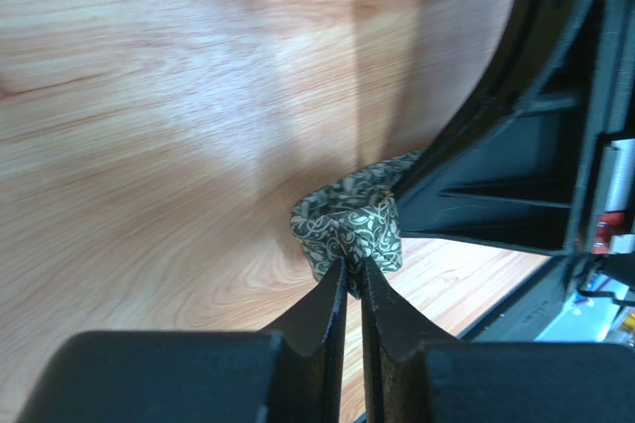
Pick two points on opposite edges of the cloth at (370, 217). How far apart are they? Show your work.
Physical size ≈ 4.4 cm
Edge pixels: (350, 175), (395, 269)
Size in the image = √((395 − 350)² + (269 − 175)²) = 104 px
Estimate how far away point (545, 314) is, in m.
0.468
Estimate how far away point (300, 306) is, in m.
0.093
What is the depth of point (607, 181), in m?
0.127
